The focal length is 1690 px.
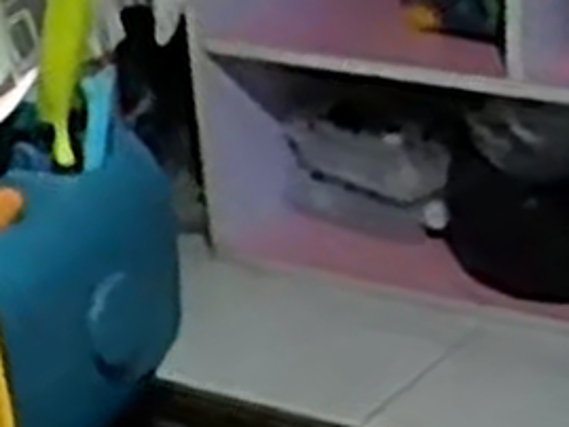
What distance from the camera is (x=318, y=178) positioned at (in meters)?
2.568

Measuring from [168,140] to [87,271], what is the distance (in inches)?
71.82

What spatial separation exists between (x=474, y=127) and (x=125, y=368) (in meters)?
1.810

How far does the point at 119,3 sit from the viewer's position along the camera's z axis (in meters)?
2.370

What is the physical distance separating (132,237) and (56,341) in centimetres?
6.5

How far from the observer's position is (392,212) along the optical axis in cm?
254.5

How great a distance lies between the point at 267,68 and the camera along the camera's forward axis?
8.001 feet

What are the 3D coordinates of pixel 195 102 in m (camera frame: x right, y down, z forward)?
(-0.127, -0.157, 2.420)

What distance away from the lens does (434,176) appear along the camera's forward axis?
2.519m

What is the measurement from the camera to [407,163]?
2516mm

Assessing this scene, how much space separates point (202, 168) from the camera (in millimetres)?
2484

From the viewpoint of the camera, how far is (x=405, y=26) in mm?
2908

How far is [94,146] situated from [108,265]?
0.059 m

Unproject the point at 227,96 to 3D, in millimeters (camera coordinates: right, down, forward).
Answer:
(-81, -166, 2421)

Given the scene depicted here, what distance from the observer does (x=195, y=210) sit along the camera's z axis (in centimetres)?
236.7

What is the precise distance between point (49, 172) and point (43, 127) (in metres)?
0.023

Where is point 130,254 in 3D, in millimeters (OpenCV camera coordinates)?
(-67, 18, 729)
